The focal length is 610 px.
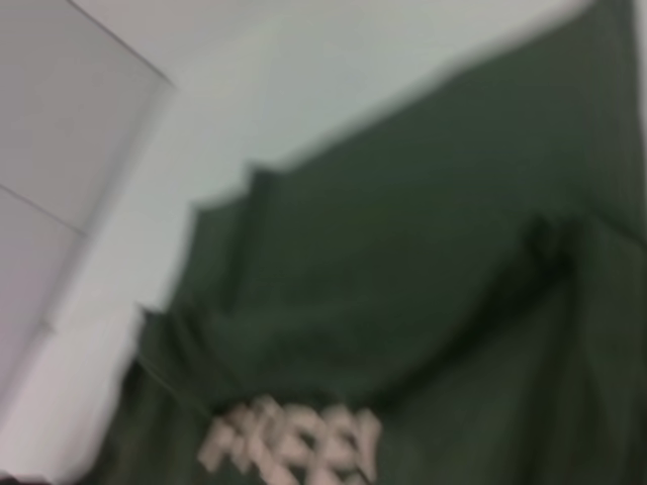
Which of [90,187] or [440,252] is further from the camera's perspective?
[90,187]

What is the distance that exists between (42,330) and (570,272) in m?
0.867

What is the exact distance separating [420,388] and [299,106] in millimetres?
481

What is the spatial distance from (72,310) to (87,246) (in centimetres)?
15.0

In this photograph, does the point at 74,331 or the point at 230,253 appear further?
the point at 74,331

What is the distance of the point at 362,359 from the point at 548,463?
6.08 inches

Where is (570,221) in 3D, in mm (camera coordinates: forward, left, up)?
(354, -138, 13)

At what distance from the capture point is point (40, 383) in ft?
2.830

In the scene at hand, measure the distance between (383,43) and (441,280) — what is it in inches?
14.94

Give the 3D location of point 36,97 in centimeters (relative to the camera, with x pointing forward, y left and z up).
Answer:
(106.2, 50.2, 25.2)

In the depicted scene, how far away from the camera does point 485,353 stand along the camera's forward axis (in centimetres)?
34.7

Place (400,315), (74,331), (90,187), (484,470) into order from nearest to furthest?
(484,470) < (400,315) < (74,331) < (90,187)

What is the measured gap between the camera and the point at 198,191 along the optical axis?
850 millimetres

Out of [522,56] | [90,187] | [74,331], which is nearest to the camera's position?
[522,56]

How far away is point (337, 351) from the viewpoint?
44.2 centimetres

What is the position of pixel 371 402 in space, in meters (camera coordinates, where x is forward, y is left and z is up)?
(0.390, -0.027, -0.101)

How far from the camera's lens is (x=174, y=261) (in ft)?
2.526

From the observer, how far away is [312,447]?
0.405 meters

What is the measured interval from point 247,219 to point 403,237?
0.257 m

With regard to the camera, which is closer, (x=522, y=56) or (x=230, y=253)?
(x=522, y=56)

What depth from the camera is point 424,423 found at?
1.157 feet

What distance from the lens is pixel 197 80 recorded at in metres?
1.216

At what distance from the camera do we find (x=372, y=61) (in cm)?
68.8
